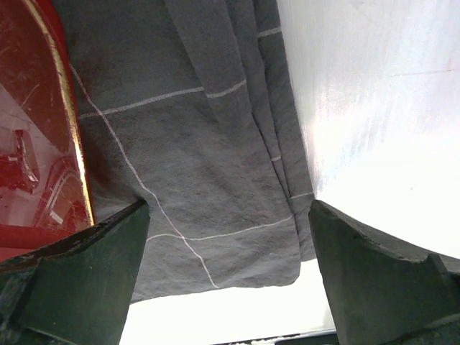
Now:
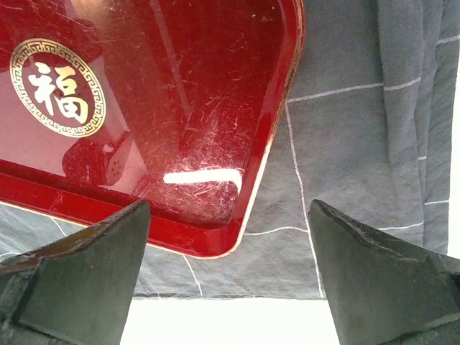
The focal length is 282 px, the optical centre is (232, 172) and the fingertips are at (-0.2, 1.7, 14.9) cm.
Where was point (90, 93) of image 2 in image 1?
out of view
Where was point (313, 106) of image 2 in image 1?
[135, 118]
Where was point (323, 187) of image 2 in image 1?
[180, 197]
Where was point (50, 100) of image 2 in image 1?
out of view
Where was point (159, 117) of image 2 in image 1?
out of view
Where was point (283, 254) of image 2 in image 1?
[167, 258]
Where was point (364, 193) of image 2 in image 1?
[227, 198]
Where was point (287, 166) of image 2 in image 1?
[131, 183]
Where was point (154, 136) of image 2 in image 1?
out of view
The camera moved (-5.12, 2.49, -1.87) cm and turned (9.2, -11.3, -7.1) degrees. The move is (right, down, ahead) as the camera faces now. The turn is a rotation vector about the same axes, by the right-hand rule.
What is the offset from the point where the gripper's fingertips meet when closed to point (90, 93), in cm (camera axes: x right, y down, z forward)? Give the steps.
In image 1: out of view, so can't triangulate
Depth by eye ~ 15.2 cm
Right of the camera = (x - centre x) * depth / focal length = (90 - 232) * 15.2 / 282 = -7.7 cm
Down from the camera = (y - centre y) * depth / focal length = (93 - 172) * 15.2 / 282 = -4.3 cm
From the fingertips = (right, down, depth) - fingertips = (-7.7, -4.3, 15.2) - (-0.2, 1.7, 14.9) = (-7.5, -6.0, 0.3) cm
If I closed now, would that point be between the fingertips? no
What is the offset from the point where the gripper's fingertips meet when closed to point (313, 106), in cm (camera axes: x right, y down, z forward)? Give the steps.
In image 1: (135, 118)
Lens distortion: small
Without the rotation = (135, 118) rotated by (-9.2, 11.3, 7.1) degrees = (199, 158)
Disparity in x = 199 - 313 = -114 px
Pixels from centre = 199 - 232 = -33 px
Depth = (focal length * move right - pixels from centre * move ahead) / disparity = (282 * (-5.12) - (-33) * (-1.87)) / (-114) = (-1443.84 - 61.71) / (-114) = -1505.55 / (-114) = 13.2 cm
Right of the camera = (x - centre x) * depth / focal length = (313 - 232) * 13.2 / 282 = 3.8 cm
Down from the camera = (y - centre y) * depth / focal length = (106 - 172) * 13.2 / 282 = -3.1 cm
From the fingertips = (right, down, depth) - fingertips = (3.8, -3.1, 13.2) - (-0.2, 1.7, 14.9) = (4.0, -4.8, -1.7) cm
If I closed now, would that point be between the fingertips? no
